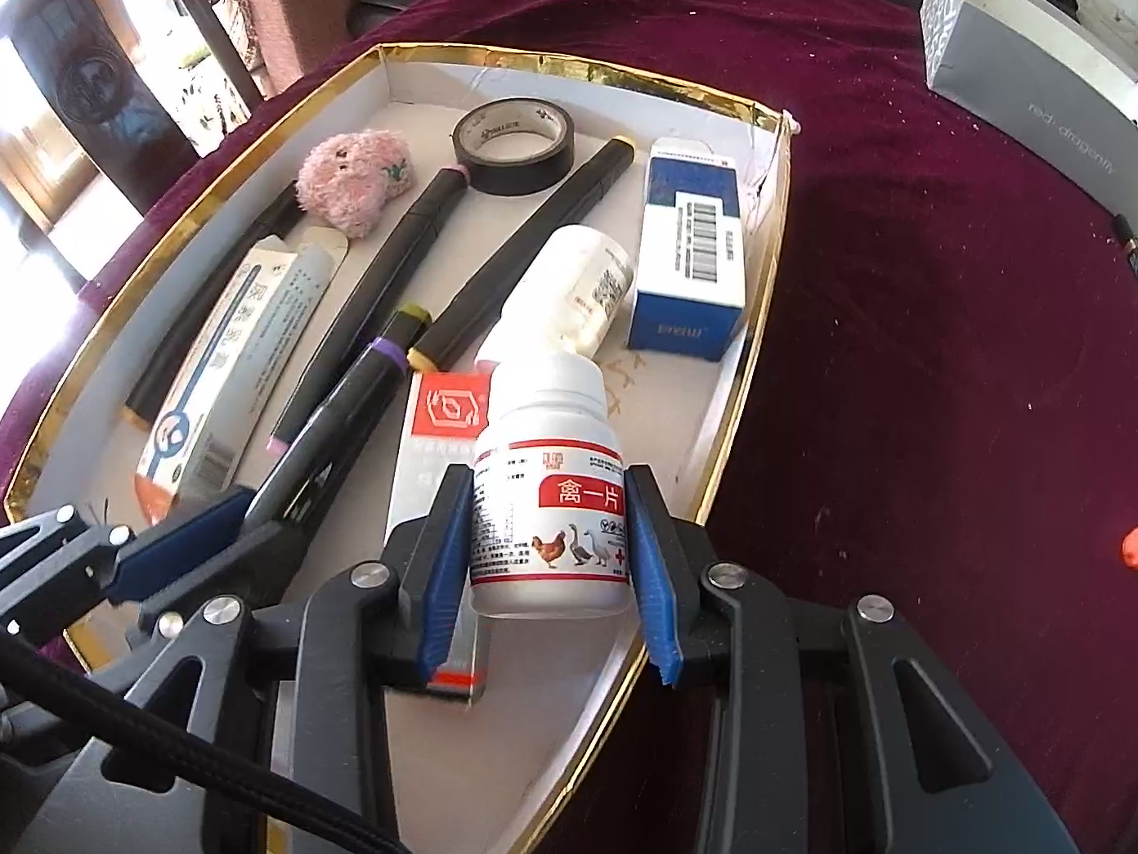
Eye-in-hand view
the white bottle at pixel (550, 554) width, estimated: 3.2 cm
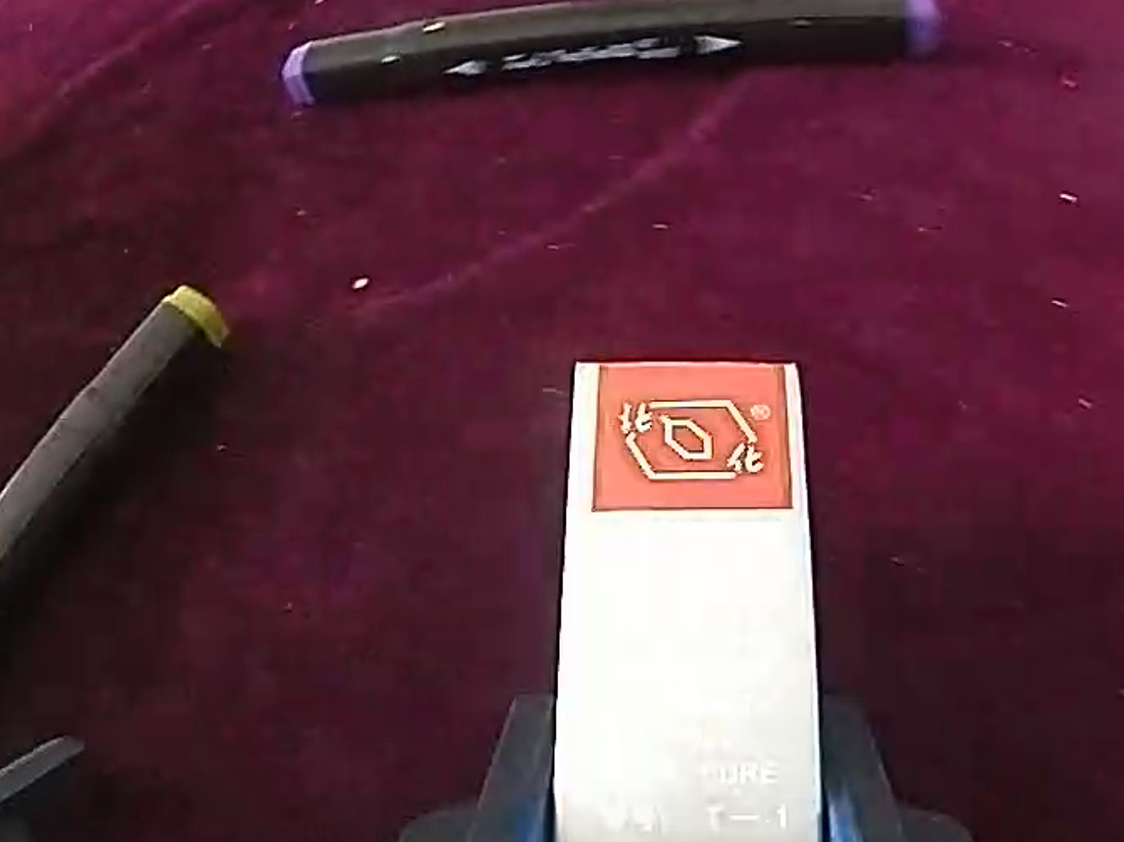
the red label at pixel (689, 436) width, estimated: 2.2 cm
